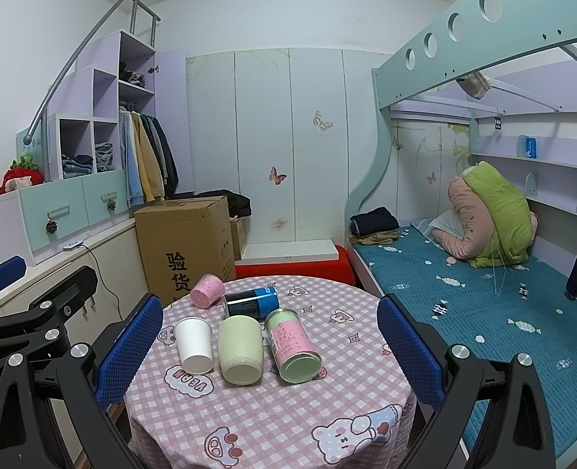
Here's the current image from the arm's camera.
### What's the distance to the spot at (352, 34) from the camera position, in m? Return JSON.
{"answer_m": 1.58}

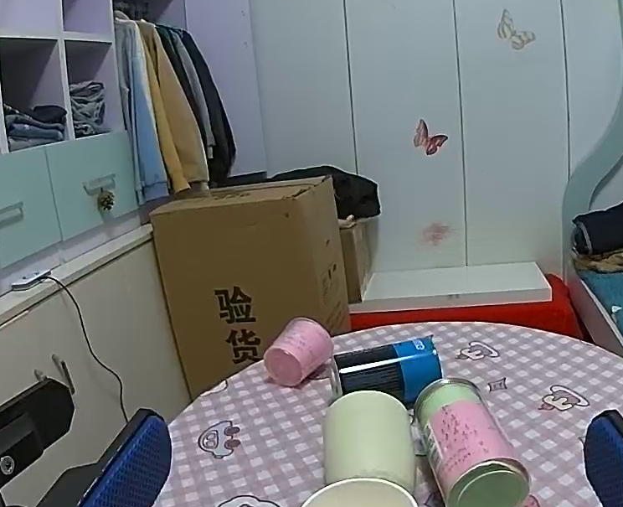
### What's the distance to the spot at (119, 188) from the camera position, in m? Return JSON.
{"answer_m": 1.41}

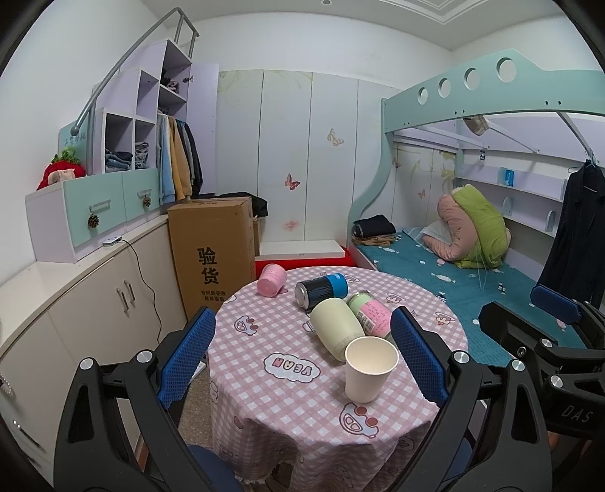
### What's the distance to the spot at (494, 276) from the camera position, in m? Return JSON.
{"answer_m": 1.21}

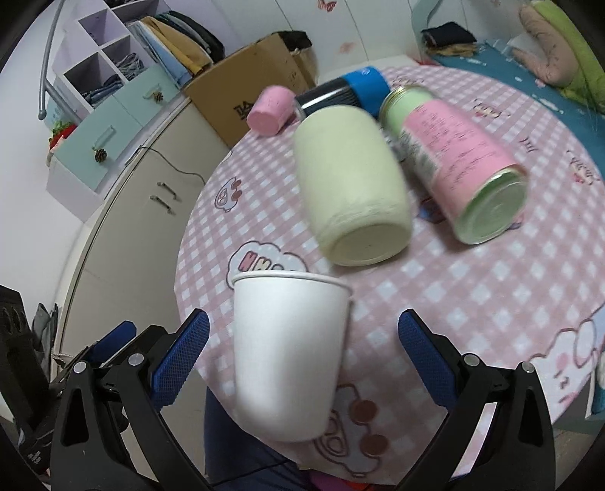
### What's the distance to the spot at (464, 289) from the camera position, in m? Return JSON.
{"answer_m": 0.13}

